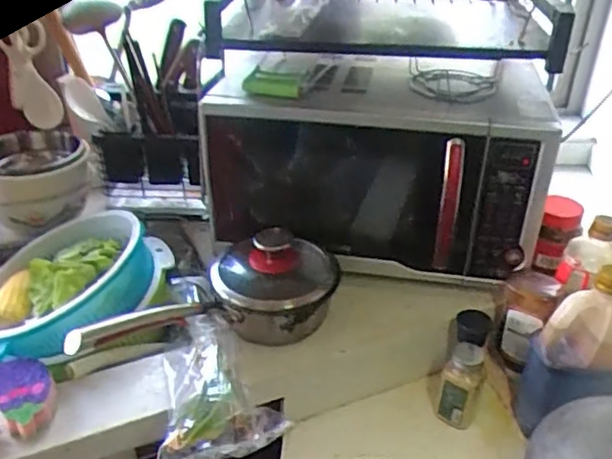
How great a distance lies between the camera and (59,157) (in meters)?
1.086

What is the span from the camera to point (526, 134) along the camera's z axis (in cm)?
78.7

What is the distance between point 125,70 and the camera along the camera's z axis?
3.464 feet

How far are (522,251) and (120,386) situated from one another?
569mm

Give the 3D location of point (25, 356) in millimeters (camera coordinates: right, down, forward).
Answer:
(-370, 167, 805)

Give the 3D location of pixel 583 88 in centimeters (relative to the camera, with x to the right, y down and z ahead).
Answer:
(67.4, -34.1, 147.3)

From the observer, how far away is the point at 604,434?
0.535 meters

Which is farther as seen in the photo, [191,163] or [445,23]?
[191,163]

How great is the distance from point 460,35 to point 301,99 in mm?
273

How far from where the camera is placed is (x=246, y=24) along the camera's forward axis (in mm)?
874

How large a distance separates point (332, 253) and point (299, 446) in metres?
0.280

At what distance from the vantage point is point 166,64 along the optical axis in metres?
1.074

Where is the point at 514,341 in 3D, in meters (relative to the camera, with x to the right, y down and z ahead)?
(0.301, 0.161, 0.876)

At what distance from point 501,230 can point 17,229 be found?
2.603 feet

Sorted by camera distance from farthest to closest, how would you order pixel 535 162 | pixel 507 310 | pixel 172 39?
pixel 172 39, pixel 507 310, pixel 535 162

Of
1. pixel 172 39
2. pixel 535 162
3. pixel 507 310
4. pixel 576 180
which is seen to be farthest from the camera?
pixel 576 180

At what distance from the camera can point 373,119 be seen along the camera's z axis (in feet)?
2.628

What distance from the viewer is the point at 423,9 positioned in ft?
2.806

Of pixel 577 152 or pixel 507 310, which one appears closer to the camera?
pixel 507 310

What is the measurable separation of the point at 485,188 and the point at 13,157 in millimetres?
789

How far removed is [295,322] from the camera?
31.22 inches

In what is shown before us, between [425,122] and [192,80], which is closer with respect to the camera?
[425,122]

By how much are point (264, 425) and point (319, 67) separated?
587mm
